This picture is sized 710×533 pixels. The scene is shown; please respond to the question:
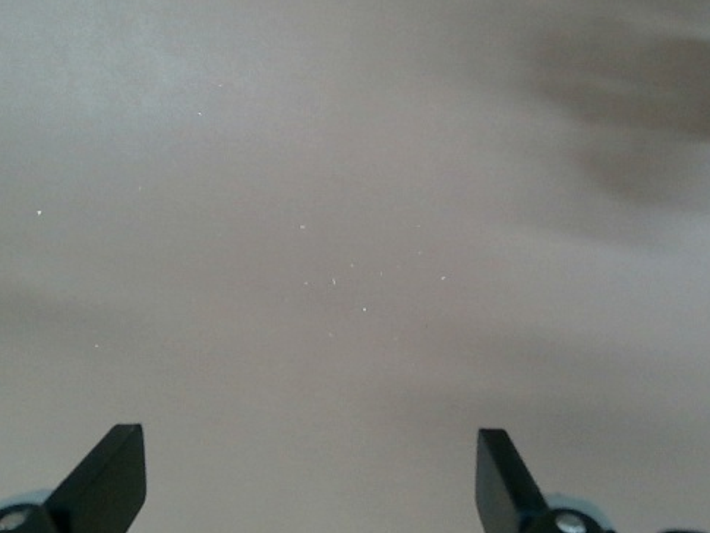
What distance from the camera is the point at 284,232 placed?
568mm

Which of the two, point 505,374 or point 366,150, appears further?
point 505,374

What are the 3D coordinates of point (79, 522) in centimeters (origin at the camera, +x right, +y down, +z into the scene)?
(-5.6, 5.2, 11.7)

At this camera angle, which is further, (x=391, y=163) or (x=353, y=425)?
(x=353, y=425)

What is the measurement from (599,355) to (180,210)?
0.45m

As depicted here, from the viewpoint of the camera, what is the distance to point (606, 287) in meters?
0.58

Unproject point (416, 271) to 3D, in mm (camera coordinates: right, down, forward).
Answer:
(62, 5, 576)

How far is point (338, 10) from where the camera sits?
533 millimetres

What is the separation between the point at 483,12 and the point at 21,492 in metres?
0.69

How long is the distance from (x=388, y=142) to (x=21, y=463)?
20.22 inches

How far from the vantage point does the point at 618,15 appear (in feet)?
1.75

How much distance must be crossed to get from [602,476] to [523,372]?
0.15 metres

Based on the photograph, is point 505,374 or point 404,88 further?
point 505,374

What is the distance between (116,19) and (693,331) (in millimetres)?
660

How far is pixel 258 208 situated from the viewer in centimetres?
56.4

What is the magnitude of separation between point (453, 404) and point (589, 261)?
20.3 cm

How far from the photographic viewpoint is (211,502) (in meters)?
0.62

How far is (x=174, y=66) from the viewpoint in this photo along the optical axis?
541 mm

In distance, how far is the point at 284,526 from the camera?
2.039 ft

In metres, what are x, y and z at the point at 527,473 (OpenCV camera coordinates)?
(0.037, 0.045, 0.125)

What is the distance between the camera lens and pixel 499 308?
583mm
